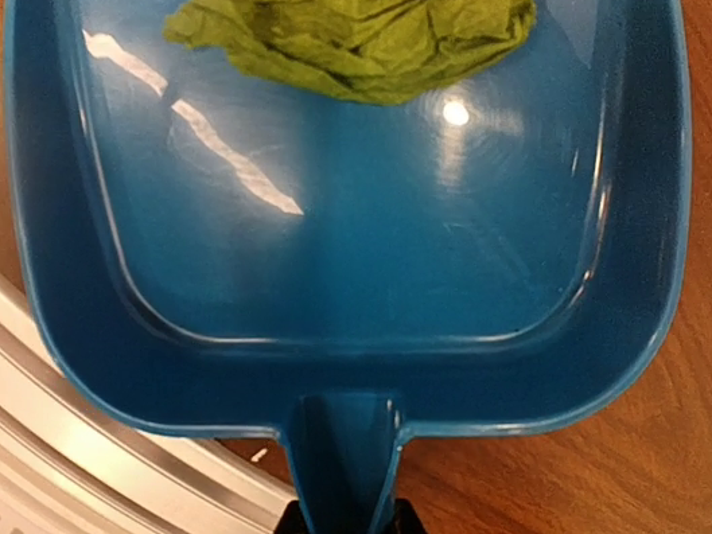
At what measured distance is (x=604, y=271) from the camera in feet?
0.280

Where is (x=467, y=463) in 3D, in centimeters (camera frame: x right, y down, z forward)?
(3.2, 5.5, 11.7)

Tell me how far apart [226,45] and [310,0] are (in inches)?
0.69

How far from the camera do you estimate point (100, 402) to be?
0.068 metres

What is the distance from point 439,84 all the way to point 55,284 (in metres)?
0.080

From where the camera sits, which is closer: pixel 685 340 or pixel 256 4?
pixel 256 4

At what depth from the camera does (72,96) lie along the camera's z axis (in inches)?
2.96

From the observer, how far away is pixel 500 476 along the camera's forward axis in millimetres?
120

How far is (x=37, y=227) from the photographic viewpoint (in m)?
0.068

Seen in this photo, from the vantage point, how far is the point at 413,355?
0.305ft

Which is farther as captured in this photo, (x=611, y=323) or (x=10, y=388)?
(x=10, y=388)

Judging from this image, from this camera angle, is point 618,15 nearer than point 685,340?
Yes

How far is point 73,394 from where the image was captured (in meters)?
0.102

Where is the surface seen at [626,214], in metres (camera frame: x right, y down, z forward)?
(0.053, -0.011, 0.079)

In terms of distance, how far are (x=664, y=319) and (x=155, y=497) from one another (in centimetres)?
13.8

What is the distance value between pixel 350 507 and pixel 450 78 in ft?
0.260

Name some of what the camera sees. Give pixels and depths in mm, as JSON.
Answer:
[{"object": "blue dustpan", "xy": [347, 281], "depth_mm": 90}]

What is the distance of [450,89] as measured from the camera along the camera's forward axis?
0.079m
